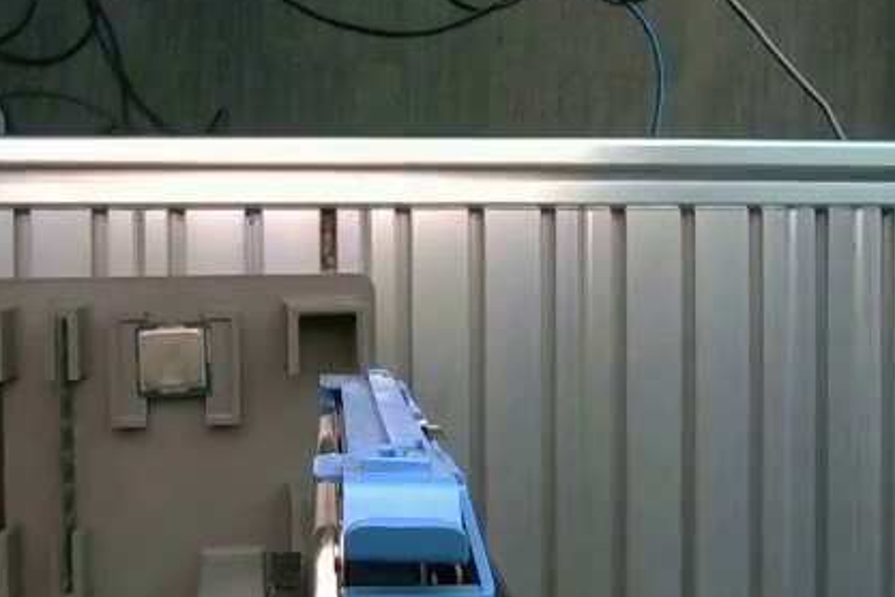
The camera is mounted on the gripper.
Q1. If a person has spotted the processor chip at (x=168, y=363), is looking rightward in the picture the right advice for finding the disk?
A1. yes

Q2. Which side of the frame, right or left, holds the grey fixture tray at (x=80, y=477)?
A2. left

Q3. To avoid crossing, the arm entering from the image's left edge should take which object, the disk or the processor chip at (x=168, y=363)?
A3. the processor chip

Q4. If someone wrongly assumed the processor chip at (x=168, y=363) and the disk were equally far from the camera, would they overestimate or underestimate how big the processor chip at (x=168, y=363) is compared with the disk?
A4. underestimate

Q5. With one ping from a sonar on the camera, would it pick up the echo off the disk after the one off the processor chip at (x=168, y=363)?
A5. no

